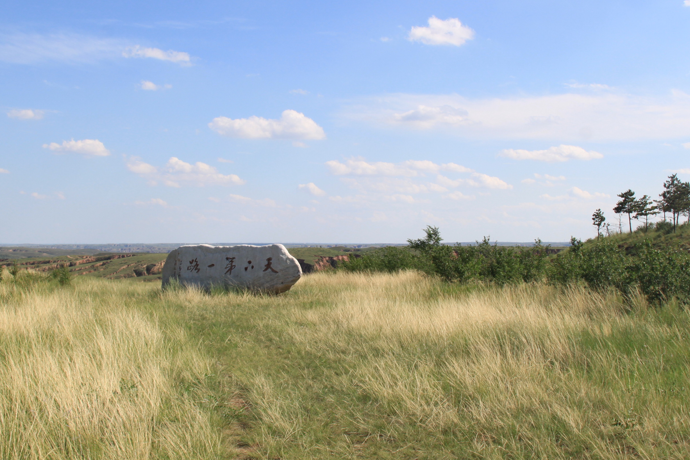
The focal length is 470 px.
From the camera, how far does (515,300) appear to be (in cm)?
1103

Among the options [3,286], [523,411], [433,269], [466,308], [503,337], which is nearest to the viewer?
[523,411]

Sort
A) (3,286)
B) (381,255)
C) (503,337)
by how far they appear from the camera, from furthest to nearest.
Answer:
(381,255)
(3,286)
(503,337)

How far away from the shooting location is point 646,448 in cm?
369

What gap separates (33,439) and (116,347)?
324 centimetres

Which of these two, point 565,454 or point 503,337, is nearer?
point 565,454

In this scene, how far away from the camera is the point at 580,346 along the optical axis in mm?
6688

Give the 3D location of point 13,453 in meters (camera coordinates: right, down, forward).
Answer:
(-2.43, 1.64, 3.45)

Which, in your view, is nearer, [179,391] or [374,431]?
[374,431]

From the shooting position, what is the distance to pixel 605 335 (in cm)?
713

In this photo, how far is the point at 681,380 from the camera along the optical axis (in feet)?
16.9

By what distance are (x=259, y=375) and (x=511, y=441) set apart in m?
3.47

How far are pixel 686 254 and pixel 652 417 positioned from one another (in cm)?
783

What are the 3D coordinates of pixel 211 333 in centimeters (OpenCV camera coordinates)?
(-261, 203, 923)

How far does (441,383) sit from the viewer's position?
558 cm

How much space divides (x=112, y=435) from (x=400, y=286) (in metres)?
12.6

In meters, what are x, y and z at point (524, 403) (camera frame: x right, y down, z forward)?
(1.78, 1.73, 4.74)

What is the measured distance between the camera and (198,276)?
16.9 metres

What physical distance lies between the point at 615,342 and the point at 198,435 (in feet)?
18.7

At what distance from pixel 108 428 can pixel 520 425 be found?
11.9 ft

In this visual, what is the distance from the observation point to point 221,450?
13.3ft

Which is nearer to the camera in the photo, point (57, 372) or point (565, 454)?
point (565, 454)

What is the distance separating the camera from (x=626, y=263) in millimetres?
10987
